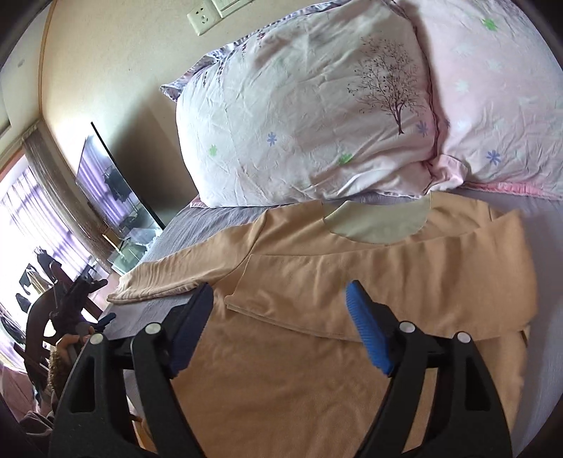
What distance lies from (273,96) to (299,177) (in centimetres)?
13.6

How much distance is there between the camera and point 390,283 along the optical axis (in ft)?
0.697

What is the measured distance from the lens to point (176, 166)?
2.340 ft

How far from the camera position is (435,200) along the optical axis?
0.824ft

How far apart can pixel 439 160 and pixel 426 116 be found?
0.071 meters

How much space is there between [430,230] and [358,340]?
168 mm

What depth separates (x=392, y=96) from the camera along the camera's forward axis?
225mm

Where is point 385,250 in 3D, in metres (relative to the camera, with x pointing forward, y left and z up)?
(0.247, -0.132, -0.024)

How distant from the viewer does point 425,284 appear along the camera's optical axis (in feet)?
0.626

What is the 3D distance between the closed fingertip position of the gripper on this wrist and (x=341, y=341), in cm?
11.3

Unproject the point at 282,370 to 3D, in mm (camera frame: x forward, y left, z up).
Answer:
(188, -3, -142)

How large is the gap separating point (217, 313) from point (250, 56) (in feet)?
1.278

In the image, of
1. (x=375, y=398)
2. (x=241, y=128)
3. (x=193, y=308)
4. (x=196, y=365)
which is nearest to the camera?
(x=193, y=308)

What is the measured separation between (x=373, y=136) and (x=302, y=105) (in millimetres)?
111

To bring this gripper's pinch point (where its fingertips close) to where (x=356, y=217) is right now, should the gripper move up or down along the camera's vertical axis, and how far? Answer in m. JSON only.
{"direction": "up", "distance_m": 0.056}

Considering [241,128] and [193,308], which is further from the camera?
[241,128]

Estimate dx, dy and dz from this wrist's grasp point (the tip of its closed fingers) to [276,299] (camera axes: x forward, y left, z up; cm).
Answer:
(12.7, 0.5, -4.7)

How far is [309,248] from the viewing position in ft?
0.987

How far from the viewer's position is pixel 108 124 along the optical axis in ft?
2.216

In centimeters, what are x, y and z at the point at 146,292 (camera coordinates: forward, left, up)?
(36.5, 26.9, -12.5)

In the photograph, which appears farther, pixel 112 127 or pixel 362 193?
pixel 112 127

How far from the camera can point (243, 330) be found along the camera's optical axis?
23.8 cm

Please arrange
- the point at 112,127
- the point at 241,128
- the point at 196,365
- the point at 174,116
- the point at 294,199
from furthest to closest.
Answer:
the point at 112,127
the point at 174,116
the point at 294,199
the point at 241,128
the point at 196,365

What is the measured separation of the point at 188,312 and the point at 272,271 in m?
0.209

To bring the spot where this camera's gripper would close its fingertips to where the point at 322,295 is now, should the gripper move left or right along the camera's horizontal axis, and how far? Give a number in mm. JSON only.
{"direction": "right", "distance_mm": 47}

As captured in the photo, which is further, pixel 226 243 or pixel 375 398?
pixel 226 243

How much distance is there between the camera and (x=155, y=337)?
0.210 ft
